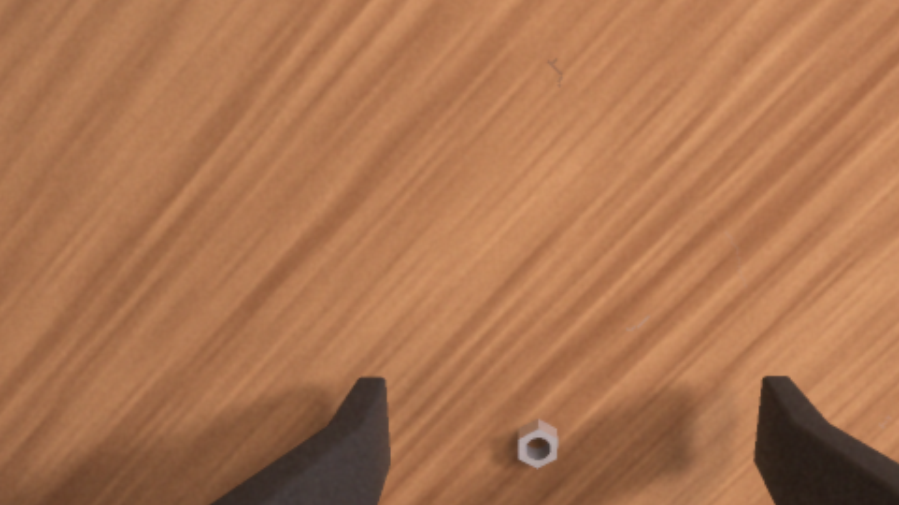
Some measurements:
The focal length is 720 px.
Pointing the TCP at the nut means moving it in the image down.
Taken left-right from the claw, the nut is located 0.8 cm to the left.
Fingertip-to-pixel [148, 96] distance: 11.9 cm.
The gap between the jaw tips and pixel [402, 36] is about 9.6 cm.
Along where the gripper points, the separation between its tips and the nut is 0.9 cm.
